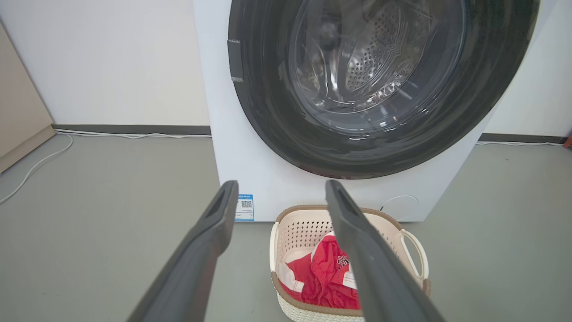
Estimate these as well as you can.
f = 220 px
> What depth would a depth sensor at the camera report for pixel (x=316, y=173)? [mm] No need to be exact.
479
> What depth would a depth sensor at the camera report for pixel (x=457, y=64)? [mm] No need to be exact.
362
> What depth would a depth sensor at the camera report for pixel (x=310, y=128)? [mm] No need to be exact.
431
> What depth would a depth sensor at the camera report for pixel (x=493, y=29)? [mm] No need to be exact.
318
> What depth would a depth sensor at the camera report for pixel (x=150, y=75)? [mm] No need to be exact.
862
> What depth would a depth sensor at the camera report for pixel (x=40, y=92)? [mm] No need to be exact.
876
